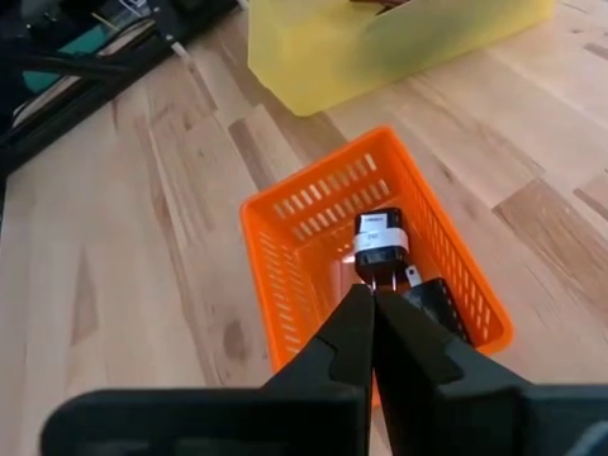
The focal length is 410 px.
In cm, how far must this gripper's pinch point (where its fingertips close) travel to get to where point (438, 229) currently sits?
12.2

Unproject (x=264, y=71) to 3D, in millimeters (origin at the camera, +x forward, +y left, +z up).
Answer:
(343, 32, 128)

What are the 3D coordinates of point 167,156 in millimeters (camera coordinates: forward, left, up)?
(456, 145, 77)

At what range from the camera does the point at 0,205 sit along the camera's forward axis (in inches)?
22.64

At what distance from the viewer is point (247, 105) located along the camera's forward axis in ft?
1.44

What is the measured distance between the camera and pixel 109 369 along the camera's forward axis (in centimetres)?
33.7

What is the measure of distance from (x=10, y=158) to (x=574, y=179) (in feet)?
2.23

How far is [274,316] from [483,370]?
17.2 centimetres

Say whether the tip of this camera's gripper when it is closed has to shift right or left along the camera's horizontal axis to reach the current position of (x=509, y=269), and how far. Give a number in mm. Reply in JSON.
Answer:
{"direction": "right", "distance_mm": 101}

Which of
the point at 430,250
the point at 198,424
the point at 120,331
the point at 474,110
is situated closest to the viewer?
the point at 198,424

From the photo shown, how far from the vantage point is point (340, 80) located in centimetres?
35.1

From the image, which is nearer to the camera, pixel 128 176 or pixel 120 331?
pixel 120 331

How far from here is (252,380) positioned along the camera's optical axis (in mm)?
272

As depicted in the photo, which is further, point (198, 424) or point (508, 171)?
point (508, 171)

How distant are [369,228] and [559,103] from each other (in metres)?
0.16

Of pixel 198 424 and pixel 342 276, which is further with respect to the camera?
pixel 342 276

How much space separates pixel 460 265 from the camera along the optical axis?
0.20 metres

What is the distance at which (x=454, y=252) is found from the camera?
0.20 m

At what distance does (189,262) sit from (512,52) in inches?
12.23

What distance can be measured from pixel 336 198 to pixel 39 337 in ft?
1.03

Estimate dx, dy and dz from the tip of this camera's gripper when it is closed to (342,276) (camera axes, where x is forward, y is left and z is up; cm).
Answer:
(16.9, -0.7, -1.4)

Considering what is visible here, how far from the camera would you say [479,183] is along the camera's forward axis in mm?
268

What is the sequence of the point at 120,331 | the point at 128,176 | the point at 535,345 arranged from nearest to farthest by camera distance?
the point at 535,345
the point at 120,331
the point at 128,176

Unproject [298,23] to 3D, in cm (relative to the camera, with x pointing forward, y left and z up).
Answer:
(46.8, 0.5, 23.1)

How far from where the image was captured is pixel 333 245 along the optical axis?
0.29 m

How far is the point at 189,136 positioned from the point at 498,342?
15.11 inches

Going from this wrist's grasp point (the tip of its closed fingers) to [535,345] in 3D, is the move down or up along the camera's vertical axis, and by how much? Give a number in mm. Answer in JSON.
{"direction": "down", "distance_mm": 43}
